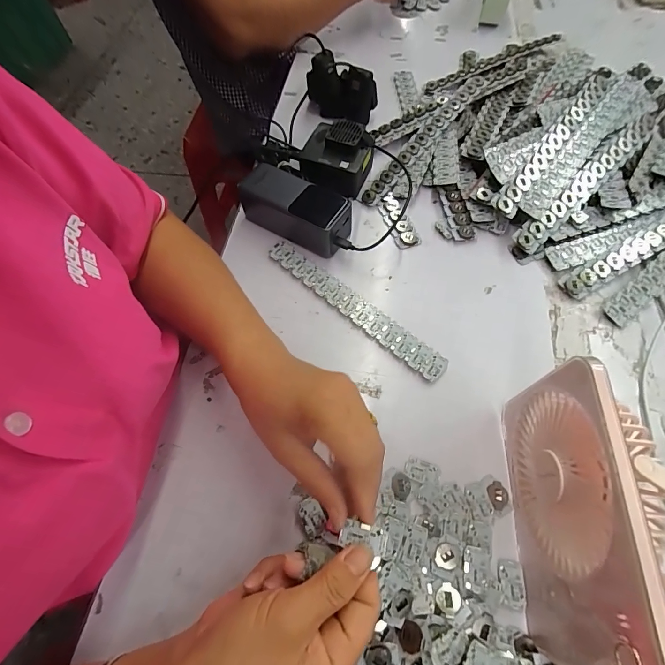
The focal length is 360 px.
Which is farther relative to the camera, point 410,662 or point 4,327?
point 410,662

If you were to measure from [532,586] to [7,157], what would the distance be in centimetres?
44.4

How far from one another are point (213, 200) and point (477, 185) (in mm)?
858

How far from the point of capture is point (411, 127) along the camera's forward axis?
1.620 feet

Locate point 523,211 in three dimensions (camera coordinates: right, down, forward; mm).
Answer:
(216, -137, 412)

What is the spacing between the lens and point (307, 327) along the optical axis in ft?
1.282

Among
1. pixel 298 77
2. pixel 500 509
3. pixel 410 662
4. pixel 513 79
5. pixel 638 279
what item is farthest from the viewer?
pixel 298 77

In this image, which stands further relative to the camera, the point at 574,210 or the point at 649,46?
the point at 649,46

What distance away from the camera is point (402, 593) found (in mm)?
266

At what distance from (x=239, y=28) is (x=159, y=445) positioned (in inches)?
24.43

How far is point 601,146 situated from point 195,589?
0.615m

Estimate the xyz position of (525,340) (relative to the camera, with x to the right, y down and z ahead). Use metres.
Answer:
(0.201, 0.009, 0.380)

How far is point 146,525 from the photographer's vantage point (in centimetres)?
30.9

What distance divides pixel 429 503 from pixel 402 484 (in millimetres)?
26

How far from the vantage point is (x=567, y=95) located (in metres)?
0.465

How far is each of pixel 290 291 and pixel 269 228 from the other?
0.097 metres

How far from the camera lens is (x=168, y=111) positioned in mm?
1834

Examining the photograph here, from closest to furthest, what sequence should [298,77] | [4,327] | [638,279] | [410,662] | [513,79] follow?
[4,327] → [410,662] → [638,279] → [513,79] → [298,77]

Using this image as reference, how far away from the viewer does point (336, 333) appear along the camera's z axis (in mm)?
384

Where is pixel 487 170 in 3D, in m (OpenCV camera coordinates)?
(0.186, -0.193, 0.436)

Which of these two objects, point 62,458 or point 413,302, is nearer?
point 62,458

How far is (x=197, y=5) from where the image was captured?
0.571 metres

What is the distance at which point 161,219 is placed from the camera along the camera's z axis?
34.2 cm
